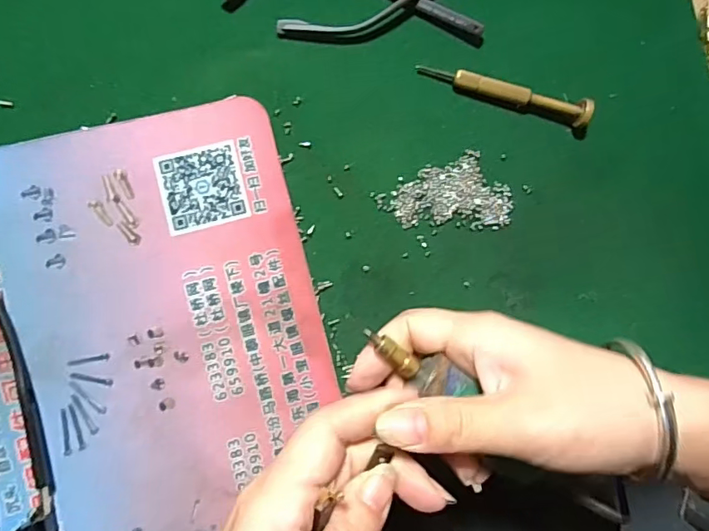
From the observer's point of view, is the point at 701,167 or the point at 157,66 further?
the point at 701,167

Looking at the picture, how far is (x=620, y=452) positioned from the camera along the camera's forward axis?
0.186m

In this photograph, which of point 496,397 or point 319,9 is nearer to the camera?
point 496,397

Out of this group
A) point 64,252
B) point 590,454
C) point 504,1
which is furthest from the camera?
point 504,1

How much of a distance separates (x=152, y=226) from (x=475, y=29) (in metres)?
0.192

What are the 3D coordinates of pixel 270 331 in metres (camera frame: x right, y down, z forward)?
(-0.041, 0.032, 0.254)

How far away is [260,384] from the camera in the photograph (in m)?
0.255

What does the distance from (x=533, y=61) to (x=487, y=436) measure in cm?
19.9

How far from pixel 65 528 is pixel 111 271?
0.116 m

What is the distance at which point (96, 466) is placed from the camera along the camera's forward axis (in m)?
0.246

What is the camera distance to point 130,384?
0.810ft

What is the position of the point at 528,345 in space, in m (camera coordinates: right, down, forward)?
(0.069, 0.031, 0.206)

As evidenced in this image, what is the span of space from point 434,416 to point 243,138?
0.156 m

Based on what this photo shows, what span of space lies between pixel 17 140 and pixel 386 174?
0.177m

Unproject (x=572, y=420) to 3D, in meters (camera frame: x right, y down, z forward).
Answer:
(0.077, 0.055, 0.185)

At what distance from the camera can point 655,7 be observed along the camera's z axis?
0.282m

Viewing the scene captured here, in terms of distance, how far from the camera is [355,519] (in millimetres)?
193

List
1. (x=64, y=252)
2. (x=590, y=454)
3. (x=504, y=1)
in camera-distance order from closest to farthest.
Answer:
(x=590, y=454), (x=64, y=252), (x=504, y=1)

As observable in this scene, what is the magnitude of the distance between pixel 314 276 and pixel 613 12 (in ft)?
0.735

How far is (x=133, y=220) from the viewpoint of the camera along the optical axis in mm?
247

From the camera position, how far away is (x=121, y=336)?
246mm

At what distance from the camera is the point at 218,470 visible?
0.822 ft

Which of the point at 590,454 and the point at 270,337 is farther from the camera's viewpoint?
the point at 270,337
